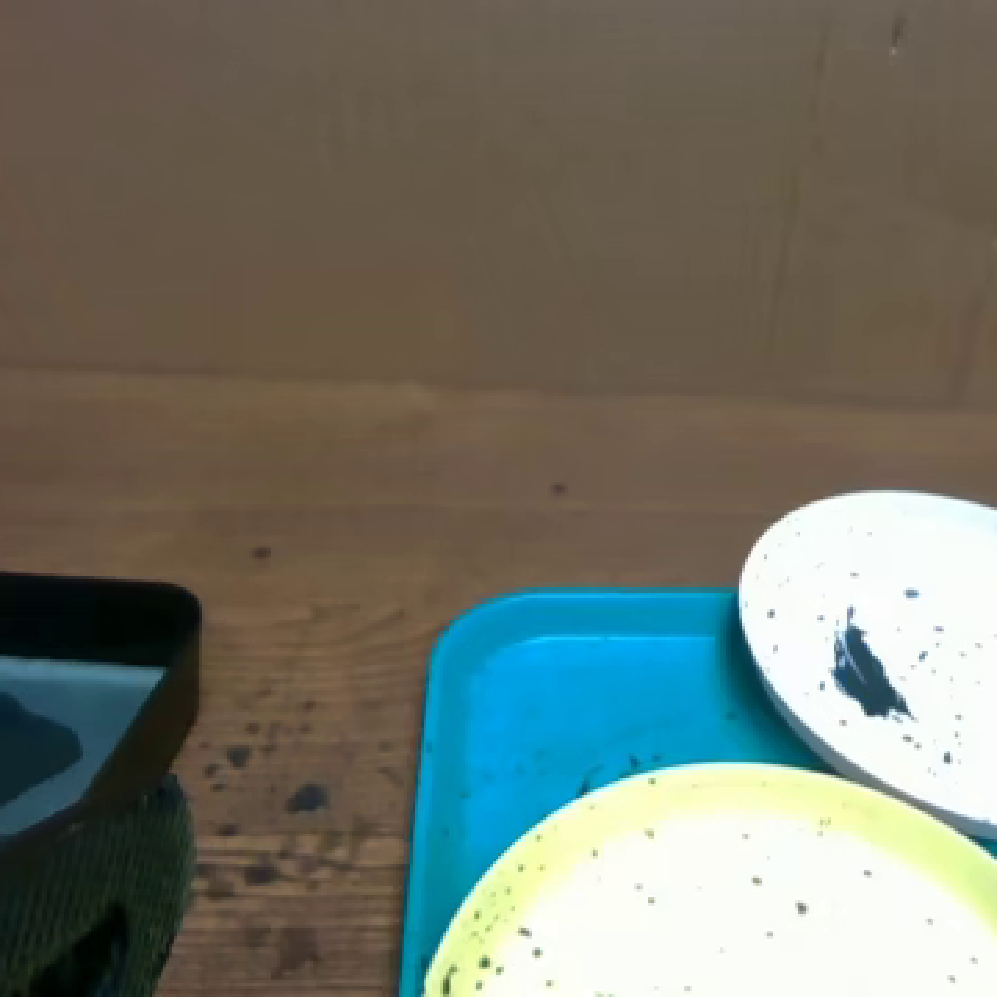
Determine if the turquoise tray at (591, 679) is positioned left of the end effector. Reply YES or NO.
YES
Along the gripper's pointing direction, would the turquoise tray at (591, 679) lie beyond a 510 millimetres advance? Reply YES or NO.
NO
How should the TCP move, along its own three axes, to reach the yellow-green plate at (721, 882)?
29 millimetres right, 157 millimetres down, 128 millimetres forward
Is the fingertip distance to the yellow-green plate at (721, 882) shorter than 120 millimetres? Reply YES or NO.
NO
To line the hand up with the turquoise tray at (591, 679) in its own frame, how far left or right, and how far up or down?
14 millimetres left, 148 millimetres down
